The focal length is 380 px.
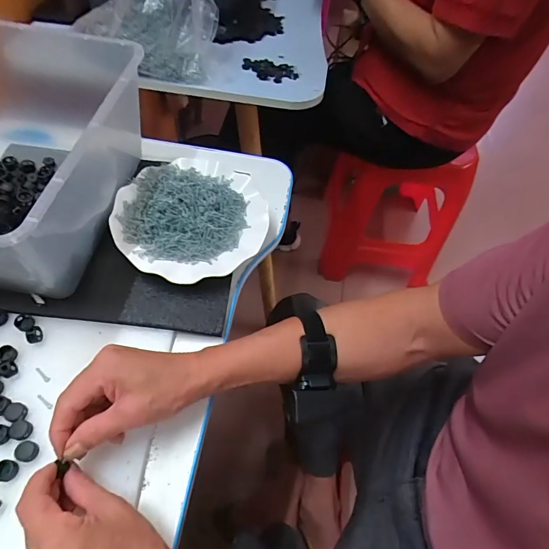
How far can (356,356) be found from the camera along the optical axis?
39.5 cm

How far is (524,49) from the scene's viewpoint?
1.975 ft

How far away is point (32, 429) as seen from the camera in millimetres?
356

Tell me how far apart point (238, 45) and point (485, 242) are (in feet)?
5.825

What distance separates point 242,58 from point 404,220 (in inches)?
38.18

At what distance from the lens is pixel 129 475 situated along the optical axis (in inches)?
13.57

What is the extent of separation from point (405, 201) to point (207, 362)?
3.879 feet

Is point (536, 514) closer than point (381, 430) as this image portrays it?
Yes

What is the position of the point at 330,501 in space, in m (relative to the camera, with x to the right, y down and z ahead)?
(0.107, 0.432, 0.729)

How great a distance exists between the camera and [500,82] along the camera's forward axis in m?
0.647

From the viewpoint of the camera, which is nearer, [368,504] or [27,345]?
[27,345]

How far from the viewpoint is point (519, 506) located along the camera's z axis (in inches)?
11.65

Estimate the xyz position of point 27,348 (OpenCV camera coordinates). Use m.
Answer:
(-0.256, 0.077, 0.395)

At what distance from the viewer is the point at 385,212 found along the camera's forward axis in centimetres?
138.4

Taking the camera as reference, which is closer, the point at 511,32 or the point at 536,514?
the point at 536,514

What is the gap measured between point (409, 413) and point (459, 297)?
238mm

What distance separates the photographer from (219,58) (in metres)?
0.599

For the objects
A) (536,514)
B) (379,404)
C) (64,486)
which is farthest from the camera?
(379,404)

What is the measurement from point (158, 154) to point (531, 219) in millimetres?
2027

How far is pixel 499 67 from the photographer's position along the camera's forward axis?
2.032ft

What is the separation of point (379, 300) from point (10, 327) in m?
0.393

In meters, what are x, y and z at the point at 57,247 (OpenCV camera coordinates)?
(-0.234, -0.029, 0.412)

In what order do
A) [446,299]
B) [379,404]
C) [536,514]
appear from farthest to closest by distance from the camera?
[379,404], [446,299], [536,514]
